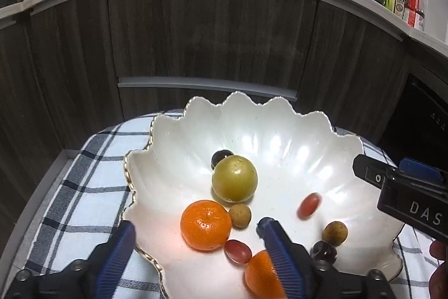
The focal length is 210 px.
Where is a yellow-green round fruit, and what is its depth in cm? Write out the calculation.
Pixel: (235, 180)
Edges: (234, 155), (234, 202)
Size in pixels = 202 − 155 = 47 px
True size ≈ 4.7 cm
Depth = focal length × true size ÷ size in pixels = 210 × 4.7 ÷ 47 = 21.0 cm
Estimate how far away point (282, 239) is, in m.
0.090
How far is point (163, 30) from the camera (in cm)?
49.1
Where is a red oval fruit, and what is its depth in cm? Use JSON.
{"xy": [310, 203], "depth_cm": 19.4}
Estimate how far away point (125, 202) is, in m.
0.218
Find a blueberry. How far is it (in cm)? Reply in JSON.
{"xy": [324, 251], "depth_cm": 15.6}
